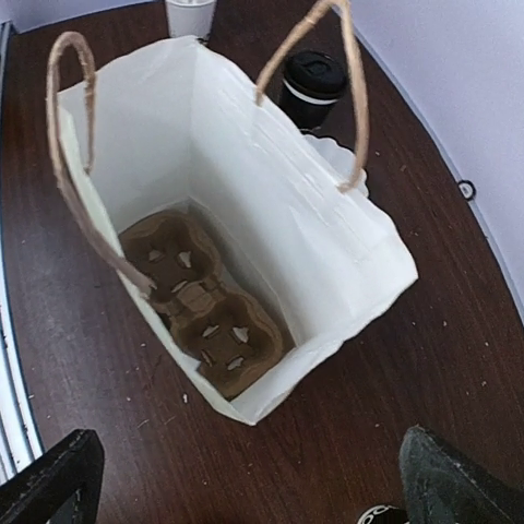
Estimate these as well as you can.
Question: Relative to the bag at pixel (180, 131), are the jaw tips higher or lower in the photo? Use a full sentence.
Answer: In the photo, the jaw tips appear lower than the bag at pixel (180, 131).

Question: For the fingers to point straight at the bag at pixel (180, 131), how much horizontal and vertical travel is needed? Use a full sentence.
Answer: To line the gripper up with the bag at pixel (180, 131), it should move 58 millimetres left and 66 millimetres up.

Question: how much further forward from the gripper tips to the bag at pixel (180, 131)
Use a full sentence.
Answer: In the pointing direction, the distance still to close between the jaws and the bag at pixel (180, 131) is 255 millimetres.

